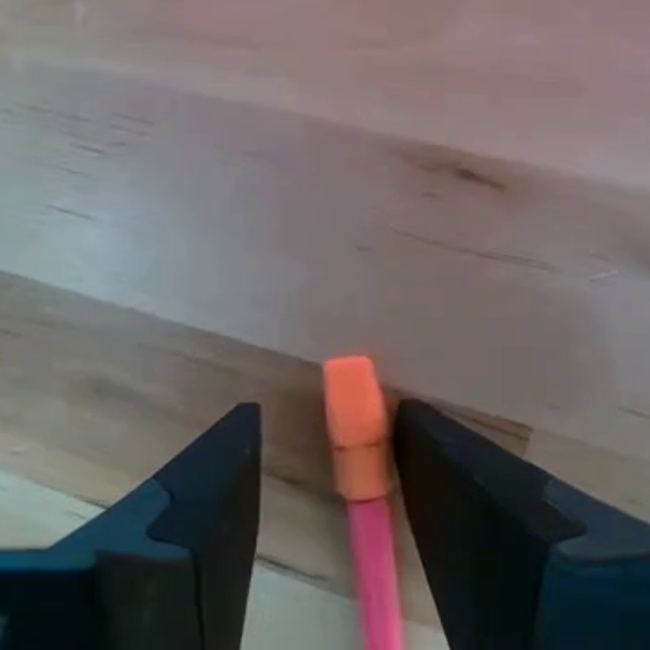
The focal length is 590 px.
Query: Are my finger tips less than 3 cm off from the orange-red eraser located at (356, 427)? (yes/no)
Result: Yes
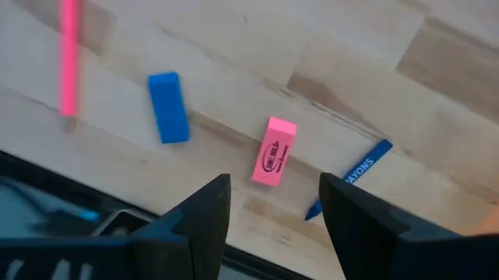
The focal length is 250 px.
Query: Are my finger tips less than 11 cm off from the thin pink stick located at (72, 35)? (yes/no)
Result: No
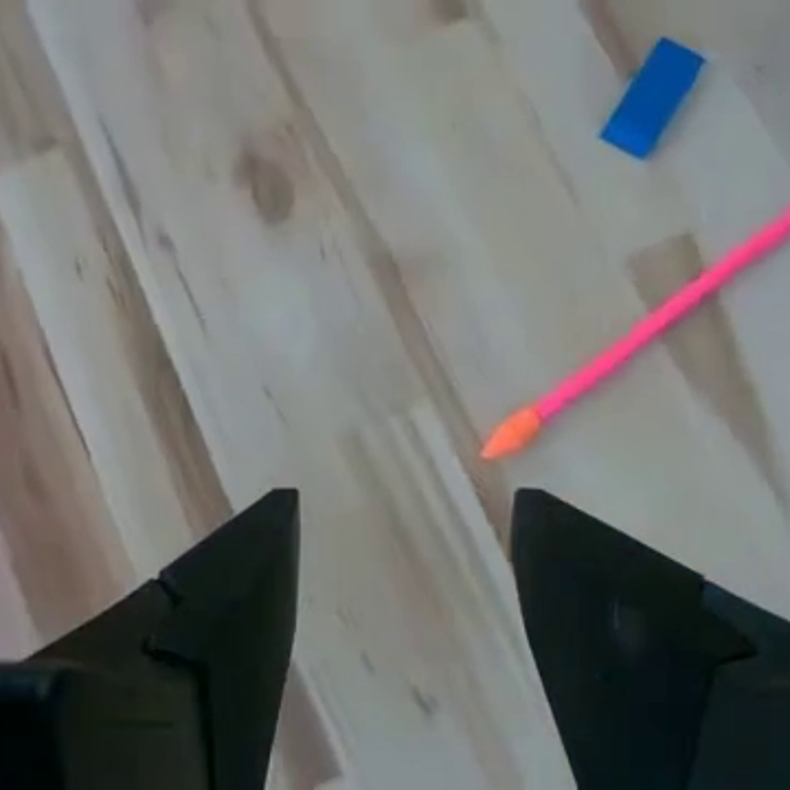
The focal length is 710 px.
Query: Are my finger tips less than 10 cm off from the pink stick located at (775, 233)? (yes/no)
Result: No
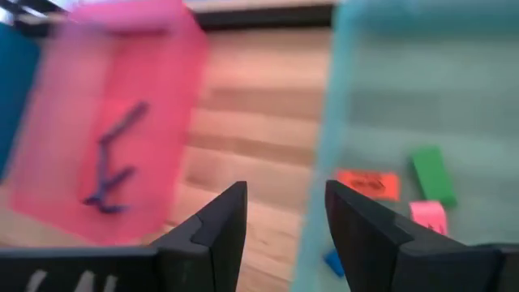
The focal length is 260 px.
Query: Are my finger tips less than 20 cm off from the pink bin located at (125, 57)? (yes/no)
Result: No
